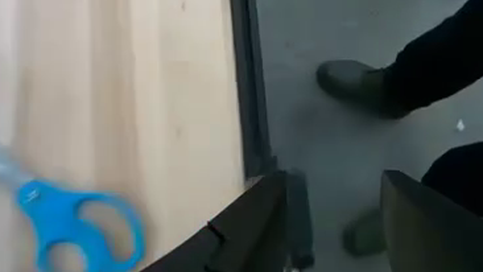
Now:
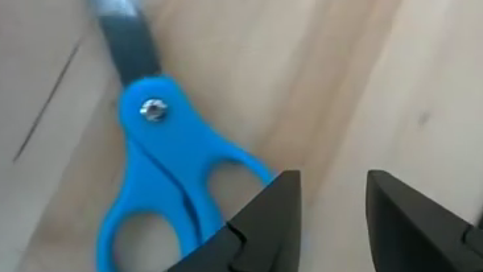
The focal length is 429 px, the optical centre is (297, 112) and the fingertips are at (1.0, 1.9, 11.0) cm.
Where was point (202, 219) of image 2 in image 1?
[84, 231]
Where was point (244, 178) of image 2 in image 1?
[95, 204]
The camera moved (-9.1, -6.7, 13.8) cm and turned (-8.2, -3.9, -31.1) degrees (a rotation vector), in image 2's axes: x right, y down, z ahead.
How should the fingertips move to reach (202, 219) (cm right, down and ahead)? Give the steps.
Match in image 1: (84, 231)
Lens distortion: small
With the camera's turn undone = (84, 231) rotated by (8.2, 3.9, 31.1) degrees = (107, 54)
Disparity in y = 54 - 219 = -165 px
Pixels from centre = 54 - 112 = -58 px
Depth = (focal length · move down - pixels from centre · move ahead) / disparity = (429 · (-6.7) - (-58) · 13.8) / (-165) = (-2874.3 - (-800.4)) / (-165) = -2073.9 / (-165) = 12.6 cm
Right of the camera = (x - centre x) · depth / focal length = (202 - 297) · 12.6 / 429 = -2.8 cm
Down from the camera = (y - centre y) · depth / focal length = (219 - 112) · 12.6 / 429 = 3.1 cm
Offset = (right, down, depth) - fingertips = (-2.8, 3.1, 12.6) - (1.0, 1.9, 11.0) = (-3.8, 1.2, 1.6) cm
Would closing now pinch that exact spot? maybe
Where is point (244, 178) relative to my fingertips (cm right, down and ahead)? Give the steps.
Match in image 1: (95, 204)
Lens distortion: small
With the camera's turn undone = (95, 204) rotated by (8.2, 3.9, 31.1) degrees = (127, 37)
Disparity in y = 37 - 178 = -141 px
Pixels from centre = 37 - 112 = -75 px
Depth = (focal length · move down - pixels from centre · move ahead) / disparity = (429 · (-6.7) - (-75) · 13.8) / (-141) = (-2874.3 - (-1035)) / (-141) = -1839.3 / (-141) = 13.0 cm
Right of the camera = (x - centre x) · depth / focal length = (244 - 297) · 13.0 / 429 = -1.6 cm
Down from the camera = (y - centre y) · depth / focal length = (178 - 112) · 13.0 / 429 = 2.0 cm
Offset = (right, down, depth) - fingertips = (-1.6, 2.0, 13.0) - (1.0, 1.9, 11.0) = (-2.6, 0.1, 2.0) cm
Would closing now pinch that exact spot? no
